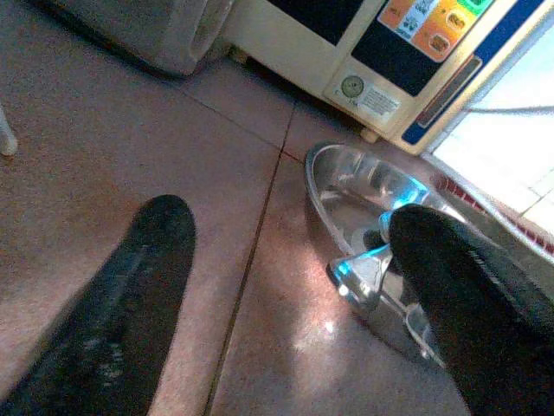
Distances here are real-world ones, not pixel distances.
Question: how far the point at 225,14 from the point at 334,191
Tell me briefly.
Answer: Close to 5.1 in.

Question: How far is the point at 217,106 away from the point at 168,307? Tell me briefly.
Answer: It's about 7.2 in.

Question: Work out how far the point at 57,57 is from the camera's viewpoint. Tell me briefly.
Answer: 7.0 in, roughly.

